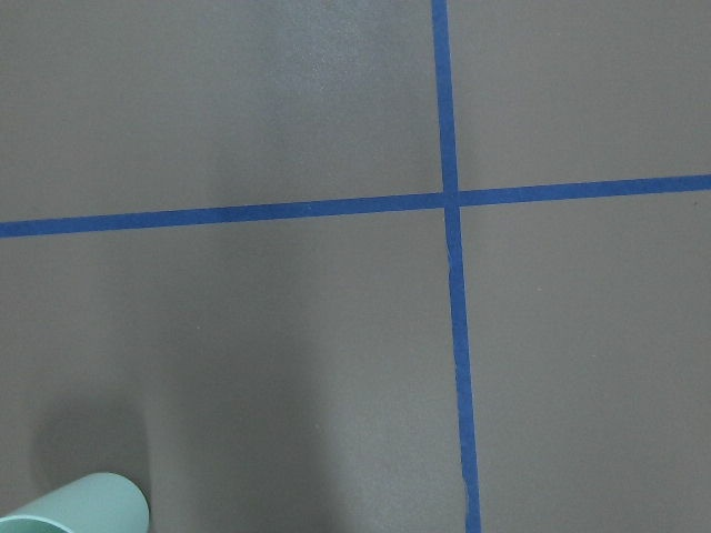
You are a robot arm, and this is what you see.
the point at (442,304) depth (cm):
33.2
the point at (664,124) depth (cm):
33.4
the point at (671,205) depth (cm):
33.3
